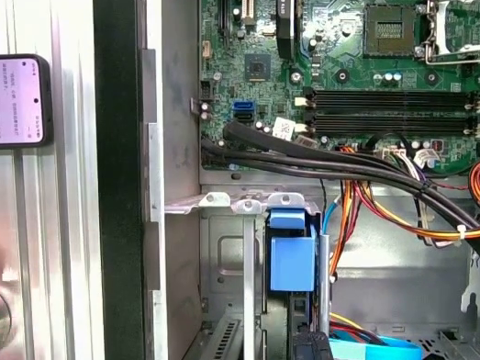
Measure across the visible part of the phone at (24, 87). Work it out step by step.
Physical size ≈ 8.0 cm
Endpoints: (24, 54), (24, 147)
Apparent size = 147 - 54 = 93 px
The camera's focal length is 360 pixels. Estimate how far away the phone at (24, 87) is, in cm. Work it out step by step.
Distance = focal length × physical size / apparent size = 360 × 8.0 / 93 = 31.0 cm
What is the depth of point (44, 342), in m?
0.35
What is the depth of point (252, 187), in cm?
32.4
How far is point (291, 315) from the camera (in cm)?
18.1
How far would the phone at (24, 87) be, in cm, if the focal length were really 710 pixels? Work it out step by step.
Distance = focal length × physical size / apparent size = 710 × 8.0 / 93 = 61.1 cm
